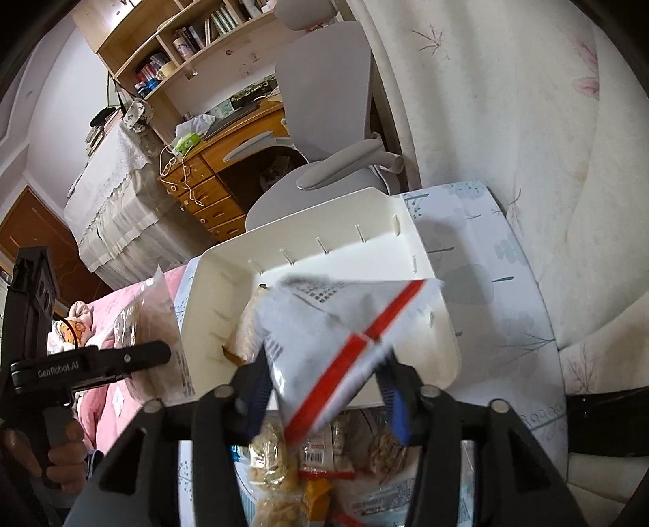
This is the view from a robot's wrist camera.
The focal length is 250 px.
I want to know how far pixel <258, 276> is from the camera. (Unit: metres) 0.412 m
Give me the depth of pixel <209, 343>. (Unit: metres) 0.326 m
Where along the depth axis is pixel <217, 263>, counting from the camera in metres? 0.382 m
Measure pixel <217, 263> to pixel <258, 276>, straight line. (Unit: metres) 0.074 m
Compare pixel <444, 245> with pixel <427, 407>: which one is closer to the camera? pixel <427, 407>
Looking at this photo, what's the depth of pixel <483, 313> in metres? 0.247 m
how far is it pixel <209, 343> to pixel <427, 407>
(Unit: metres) 0.333 m
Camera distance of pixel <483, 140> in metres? 0.273 m
